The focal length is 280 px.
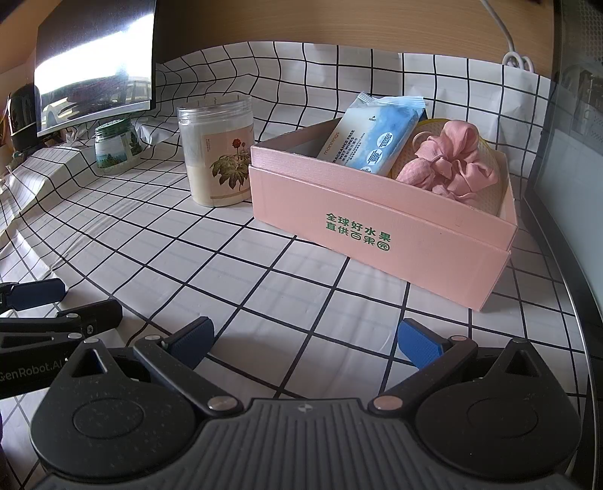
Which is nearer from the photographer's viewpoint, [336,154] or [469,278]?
[469,278]

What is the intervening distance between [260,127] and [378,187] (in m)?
0.28

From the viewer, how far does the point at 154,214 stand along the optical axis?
256 mm

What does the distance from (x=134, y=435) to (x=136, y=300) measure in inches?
5.87

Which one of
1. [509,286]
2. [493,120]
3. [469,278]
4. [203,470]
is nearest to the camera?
[203,470]

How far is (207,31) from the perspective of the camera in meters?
0.36

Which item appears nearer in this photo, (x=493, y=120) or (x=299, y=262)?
(x=299, y=262)

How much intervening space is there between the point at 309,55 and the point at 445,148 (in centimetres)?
23.9

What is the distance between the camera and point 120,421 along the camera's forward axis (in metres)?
0.04

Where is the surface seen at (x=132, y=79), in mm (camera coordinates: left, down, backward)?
(269, -285, -320)

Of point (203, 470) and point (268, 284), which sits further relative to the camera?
point (268, 284)

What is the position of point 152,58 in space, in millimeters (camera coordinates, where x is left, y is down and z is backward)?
(217, -289, -288)

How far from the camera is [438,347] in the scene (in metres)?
0.09

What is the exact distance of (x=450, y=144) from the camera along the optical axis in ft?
0.58

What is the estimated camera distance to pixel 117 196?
29.6 cm

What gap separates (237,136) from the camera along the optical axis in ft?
0.75

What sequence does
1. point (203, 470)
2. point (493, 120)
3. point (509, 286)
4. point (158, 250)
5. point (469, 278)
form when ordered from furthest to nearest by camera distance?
1. point (493, 120)
2. point (158, 250)
3. point (509, 286)
4. point (469, 278)
5. point (203, 470)

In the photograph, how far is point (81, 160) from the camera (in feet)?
1.17

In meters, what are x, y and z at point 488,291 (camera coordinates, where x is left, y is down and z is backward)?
(-0.113, 0.020, -0.141)

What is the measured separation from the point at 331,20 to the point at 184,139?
0.917ft

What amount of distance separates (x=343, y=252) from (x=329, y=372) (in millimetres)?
92

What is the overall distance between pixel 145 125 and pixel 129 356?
0.51m

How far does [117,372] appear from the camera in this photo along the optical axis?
59 millimetres
